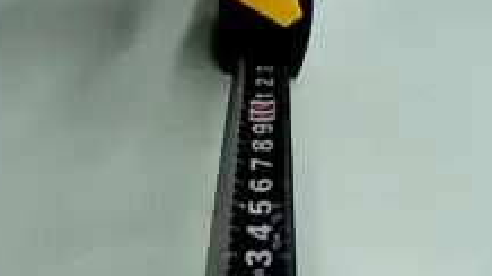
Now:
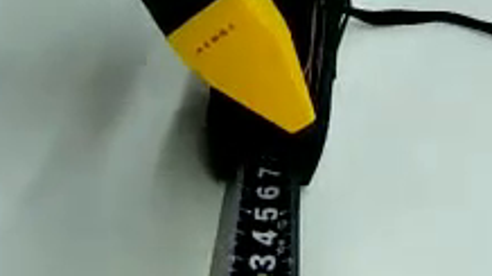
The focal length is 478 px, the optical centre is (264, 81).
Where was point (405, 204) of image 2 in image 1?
[379, 88]
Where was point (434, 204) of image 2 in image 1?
[403, 88]
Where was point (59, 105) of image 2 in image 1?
[86, 26]
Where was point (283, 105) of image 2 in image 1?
[277, 3]
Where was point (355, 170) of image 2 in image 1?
[337, 64]
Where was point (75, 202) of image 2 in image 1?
[107, 92]
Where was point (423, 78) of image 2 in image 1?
[392, 3]
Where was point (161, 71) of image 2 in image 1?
out of view
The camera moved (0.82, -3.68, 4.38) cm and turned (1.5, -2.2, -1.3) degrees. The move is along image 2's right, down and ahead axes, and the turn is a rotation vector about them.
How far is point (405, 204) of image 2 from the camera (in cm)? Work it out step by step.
Same point in image 1: (379, 88)
Lens distortion: too large to triangulate
Depth by eye ≈ 17.3 cm
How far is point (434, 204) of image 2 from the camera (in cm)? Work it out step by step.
Same point in image 1: (403, 88)
Lens distortion: too large to triangulate
Depth by eye ≈ 17.3 cm
